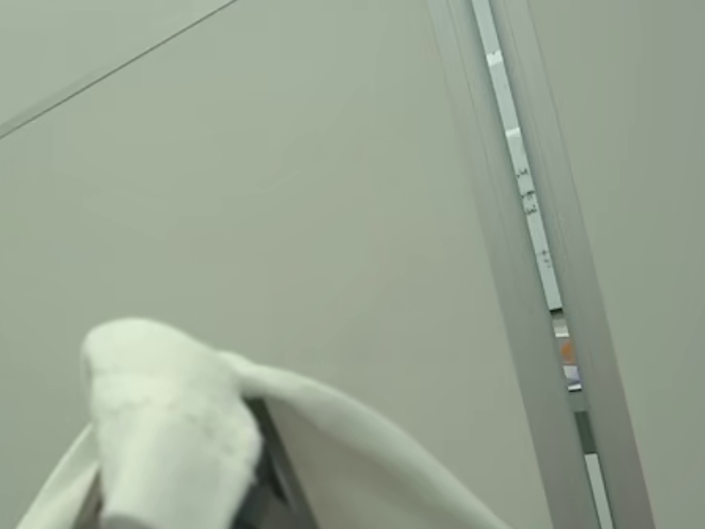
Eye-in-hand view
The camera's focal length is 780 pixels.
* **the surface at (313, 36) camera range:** 30.2 inches
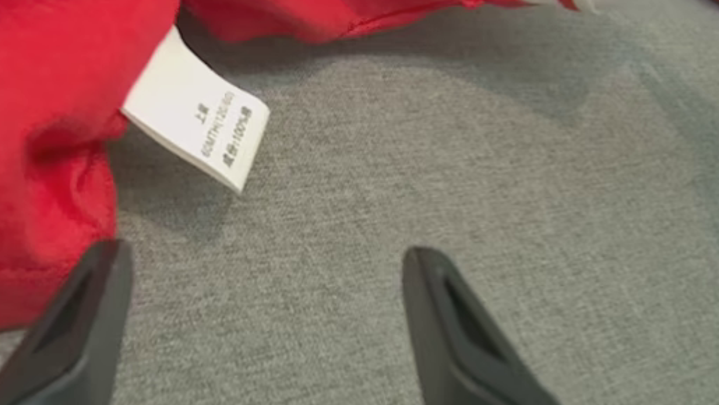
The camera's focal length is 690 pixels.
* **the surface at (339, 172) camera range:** 7.1 inches
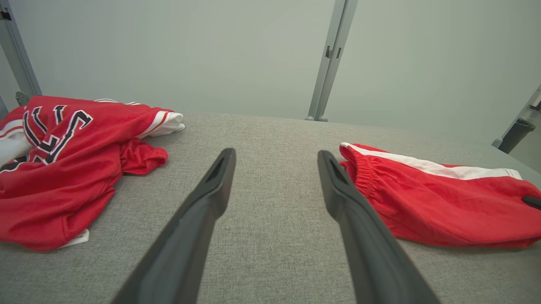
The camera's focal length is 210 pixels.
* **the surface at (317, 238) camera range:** 8.3 inches
